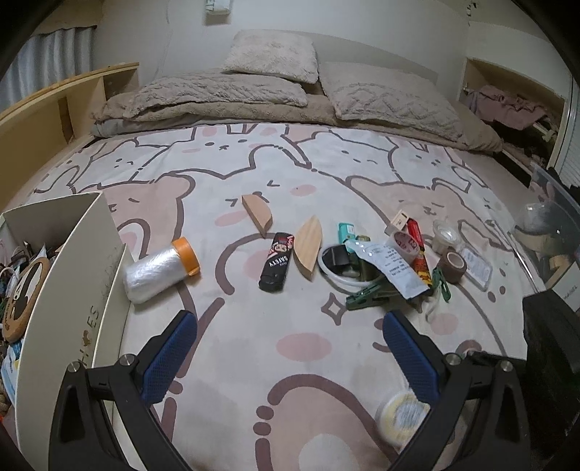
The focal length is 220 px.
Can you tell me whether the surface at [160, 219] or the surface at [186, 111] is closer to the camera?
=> The nearer one is the surface at [160, 219].
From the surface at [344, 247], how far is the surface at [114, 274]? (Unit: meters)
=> Straight line: 0.251 meters.
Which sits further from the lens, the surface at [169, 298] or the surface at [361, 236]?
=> I'd go with the surface at [361, 236].
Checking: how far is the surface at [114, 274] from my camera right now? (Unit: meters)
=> The camera is 0.174 meters from the surface at [114, 274].
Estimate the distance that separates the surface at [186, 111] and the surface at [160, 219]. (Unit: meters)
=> My estimate is 0.518 meters.
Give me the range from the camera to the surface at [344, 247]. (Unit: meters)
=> The surface at [344, 247] sits about 0.245 meters away.
